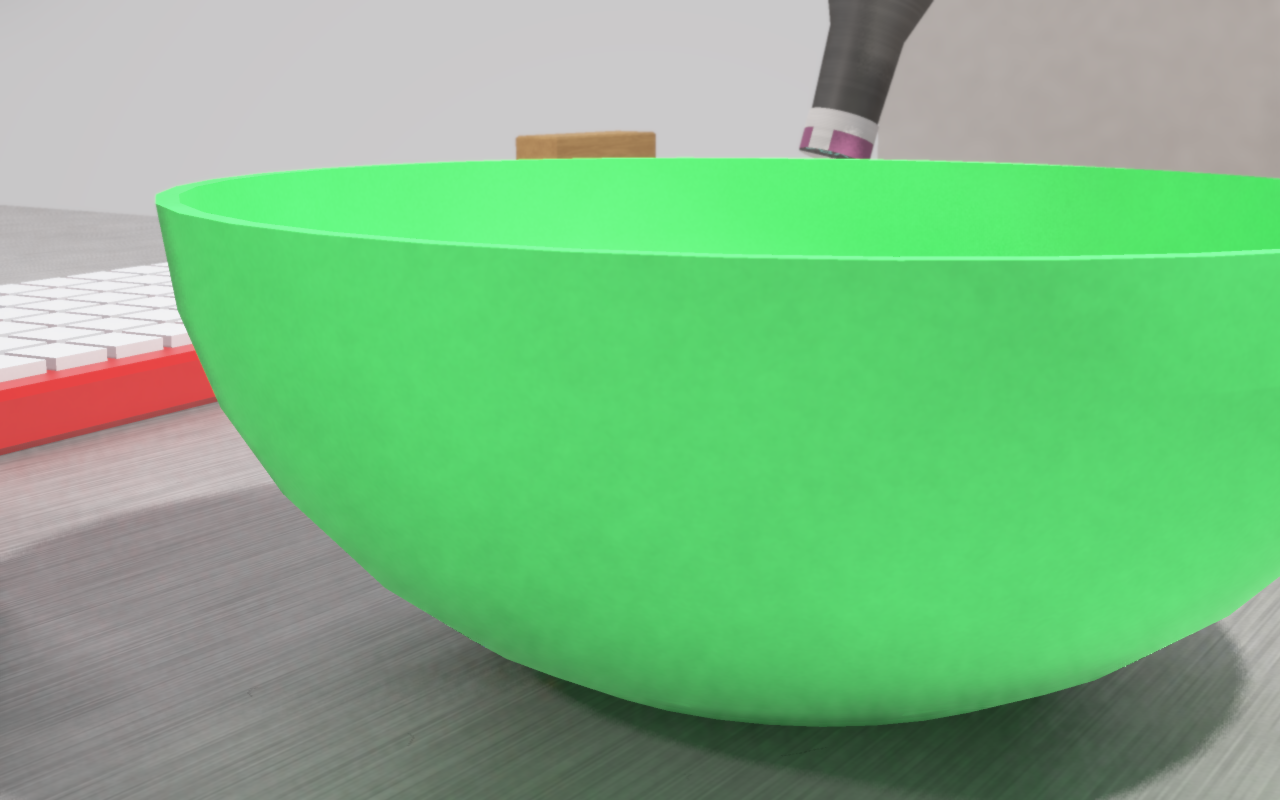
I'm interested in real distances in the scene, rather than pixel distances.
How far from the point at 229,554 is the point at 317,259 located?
0.13 metres

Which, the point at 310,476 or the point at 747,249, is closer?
the point at 310,476

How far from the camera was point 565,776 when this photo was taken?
0.682 ft

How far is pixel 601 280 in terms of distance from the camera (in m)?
0.17

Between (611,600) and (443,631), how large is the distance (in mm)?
78

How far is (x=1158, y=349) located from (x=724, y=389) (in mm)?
42

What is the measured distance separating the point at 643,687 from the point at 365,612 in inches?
2.89

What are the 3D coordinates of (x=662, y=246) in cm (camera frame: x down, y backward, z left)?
(-2.9, -33.3, -0.4)

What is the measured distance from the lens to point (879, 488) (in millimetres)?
171

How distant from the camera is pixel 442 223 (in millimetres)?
312

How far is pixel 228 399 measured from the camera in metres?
0.22

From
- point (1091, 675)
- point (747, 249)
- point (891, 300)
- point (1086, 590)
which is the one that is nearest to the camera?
point (891, 300)

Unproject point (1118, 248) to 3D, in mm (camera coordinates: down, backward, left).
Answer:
(-27, -310, -85)

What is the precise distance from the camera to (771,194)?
0.34m

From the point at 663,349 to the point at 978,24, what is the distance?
190.25 inches

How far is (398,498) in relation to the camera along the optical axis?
0.19 m

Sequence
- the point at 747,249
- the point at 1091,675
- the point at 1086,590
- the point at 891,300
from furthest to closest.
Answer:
the point at 747,249 > the point at 1091,675 > the point at 1086,590 > the point at 891,300

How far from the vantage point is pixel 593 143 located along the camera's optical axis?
3148 millimetres

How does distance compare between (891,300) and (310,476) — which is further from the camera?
(310,476)

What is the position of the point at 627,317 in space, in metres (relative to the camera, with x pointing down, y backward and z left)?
(-0.008, -0.167, 0.001)

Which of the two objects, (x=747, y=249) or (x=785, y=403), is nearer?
(x=785, y=403)

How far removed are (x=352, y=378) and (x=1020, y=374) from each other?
0.229 feet

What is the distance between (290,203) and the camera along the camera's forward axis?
28.2 centimetres
